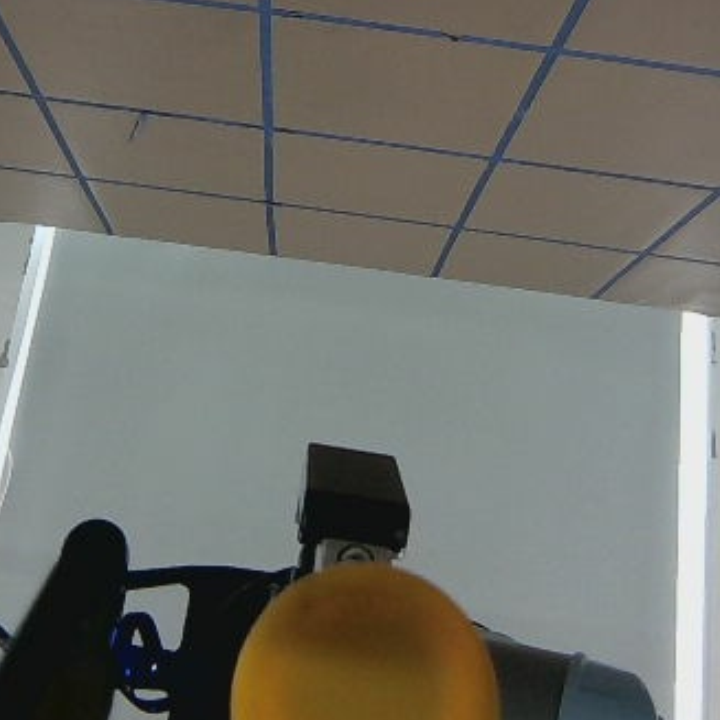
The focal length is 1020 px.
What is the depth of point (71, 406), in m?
2.48
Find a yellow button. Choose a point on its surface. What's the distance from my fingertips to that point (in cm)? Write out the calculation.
Where the fingertips would meet: at (414, 578), depth ≈ 16.0 cm
Yellow button: at (362, 655), depth ≈ 15.6 cm
Ahead = object depth − fingertip depth = 15.6 − 16.0 = -0.4 cm
Right of the fingertips ≈ -0.8 cm
Down from the fingertips ≈ 1.0 cm
Distance = √(ahead² + right² + down²) = √((-0.4)² + (-0.8)² + 1.0²) = 1.3 cm
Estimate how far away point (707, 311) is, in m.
1.52
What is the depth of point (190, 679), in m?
0.32
